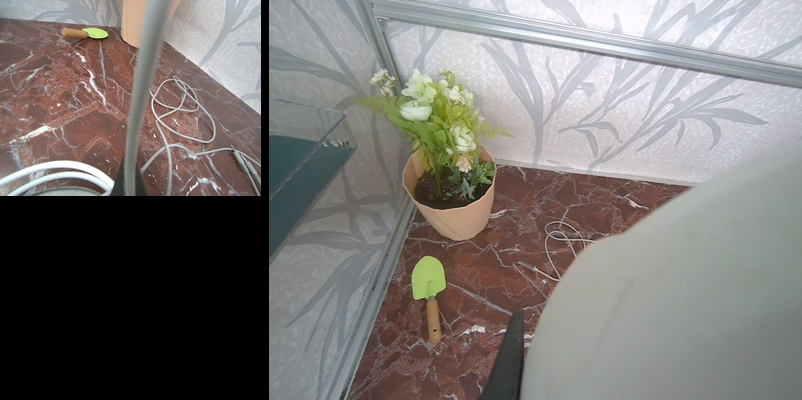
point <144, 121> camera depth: 233 millimeters
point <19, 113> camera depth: 170 millimeters
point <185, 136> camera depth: 239 millimeters
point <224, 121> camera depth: 310 millimeters
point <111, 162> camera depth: 167 millimeters
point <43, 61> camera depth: 256 millimeters
